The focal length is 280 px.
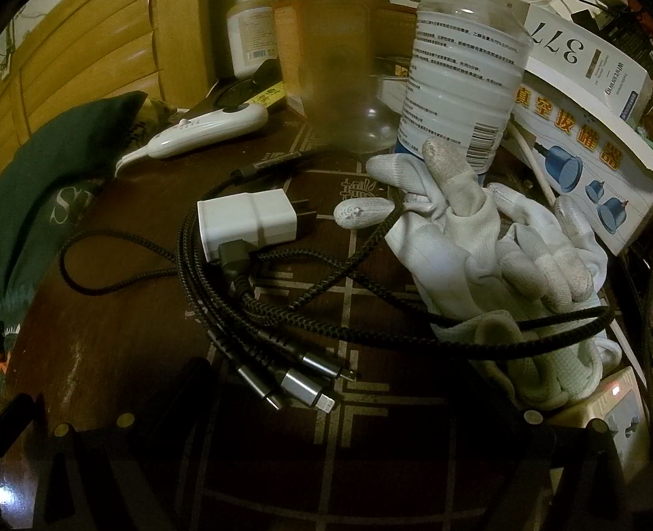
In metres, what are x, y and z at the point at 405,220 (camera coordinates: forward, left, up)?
(0.120, -0.036, 0.020)

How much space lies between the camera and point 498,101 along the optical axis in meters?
0.089

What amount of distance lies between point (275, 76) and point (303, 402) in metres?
0.377

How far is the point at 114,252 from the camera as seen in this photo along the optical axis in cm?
17.4

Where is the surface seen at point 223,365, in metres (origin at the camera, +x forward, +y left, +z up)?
(0.119, 0.049, -0.047)

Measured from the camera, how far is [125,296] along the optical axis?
0.146 m

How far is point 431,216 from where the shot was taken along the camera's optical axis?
12.0 centimetres

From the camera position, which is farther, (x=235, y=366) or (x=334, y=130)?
(x=334, y=130)

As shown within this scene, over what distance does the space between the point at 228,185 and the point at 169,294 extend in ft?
0.270

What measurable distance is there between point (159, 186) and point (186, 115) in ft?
0.732

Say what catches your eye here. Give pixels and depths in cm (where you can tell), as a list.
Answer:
- cable plugs (301, 382)
- garment (32, 185)
- clear bottle (458, 86)
- white charger (247, 223): 13.9 cm

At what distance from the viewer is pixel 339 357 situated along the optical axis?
0.386ft

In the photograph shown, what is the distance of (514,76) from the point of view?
79 mm

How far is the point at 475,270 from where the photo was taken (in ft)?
0.325

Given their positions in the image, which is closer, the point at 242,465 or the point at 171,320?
the point at 242,465

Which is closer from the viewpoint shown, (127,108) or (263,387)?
(263,387)

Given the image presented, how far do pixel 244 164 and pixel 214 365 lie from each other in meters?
0.176

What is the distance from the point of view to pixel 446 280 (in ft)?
0.343
